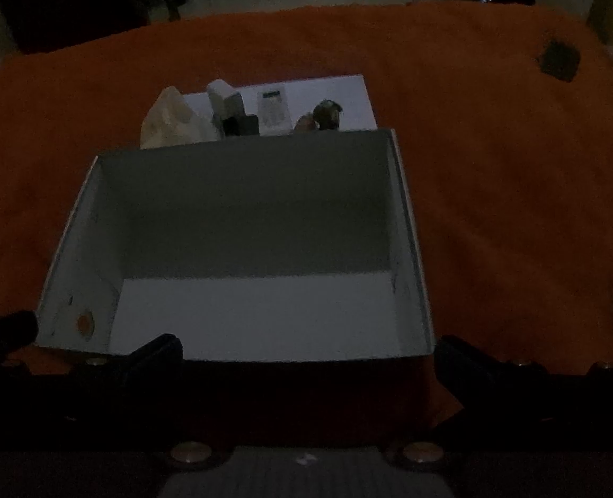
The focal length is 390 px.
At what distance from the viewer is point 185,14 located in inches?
85.64

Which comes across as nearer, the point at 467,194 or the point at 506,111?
the point at 467,194

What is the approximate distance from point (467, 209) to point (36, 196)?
27.69 inches

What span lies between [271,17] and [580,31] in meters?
0.831

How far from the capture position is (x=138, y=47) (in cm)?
86.1

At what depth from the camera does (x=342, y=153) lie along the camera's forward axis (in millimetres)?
425

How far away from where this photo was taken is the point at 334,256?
47.2 centimetres

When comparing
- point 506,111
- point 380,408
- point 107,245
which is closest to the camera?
point 380,408

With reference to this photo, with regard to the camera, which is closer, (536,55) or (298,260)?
(298,260)

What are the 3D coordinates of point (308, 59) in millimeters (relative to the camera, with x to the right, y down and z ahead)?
(3, -379, 733)

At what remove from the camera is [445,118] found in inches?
23.43

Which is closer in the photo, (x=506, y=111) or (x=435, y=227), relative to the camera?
(x=435, y=227)

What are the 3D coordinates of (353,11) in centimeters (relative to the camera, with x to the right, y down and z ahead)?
(11.3, -58.1, 84.6)

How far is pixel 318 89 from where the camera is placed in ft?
2.000

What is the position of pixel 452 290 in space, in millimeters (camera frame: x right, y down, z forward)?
(168, 48, 435)

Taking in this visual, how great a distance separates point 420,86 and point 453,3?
0.442 meters

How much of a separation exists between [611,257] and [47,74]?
51.83 inches

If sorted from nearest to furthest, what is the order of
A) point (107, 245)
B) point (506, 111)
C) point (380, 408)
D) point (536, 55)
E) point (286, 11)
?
point (380, 408)
point (107, 245)
point (506, 111)
point (536, 55)
point (286, 11)

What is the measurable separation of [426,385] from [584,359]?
7.86 inches

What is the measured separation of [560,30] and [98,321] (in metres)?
1.160

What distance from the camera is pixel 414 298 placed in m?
0.324

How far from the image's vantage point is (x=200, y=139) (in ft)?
1.849

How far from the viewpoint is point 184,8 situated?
2.229m
